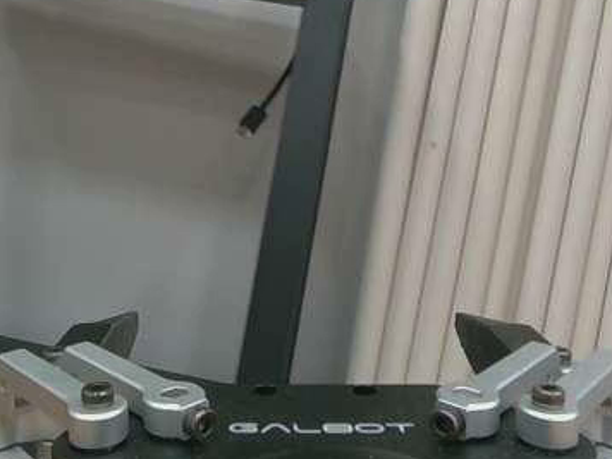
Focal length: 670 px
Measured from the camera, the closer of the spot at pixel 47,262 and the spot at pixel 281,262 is the spot at pixel 281,262.
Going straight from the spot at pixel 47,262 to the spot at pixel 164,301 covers 6.6 in.
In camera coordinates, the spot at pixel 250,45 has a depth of 33.5 in.
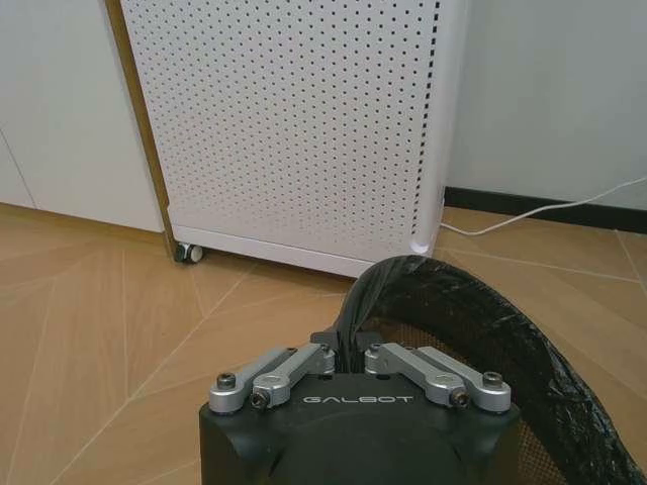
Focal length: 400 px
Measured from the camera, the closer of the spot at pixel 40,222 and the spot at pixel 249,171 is the spot at pixel 249,171.
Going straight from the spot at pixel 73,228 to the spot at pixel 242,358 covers 27.9 in.
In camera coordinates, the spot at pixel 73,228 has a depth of 41.8 in.
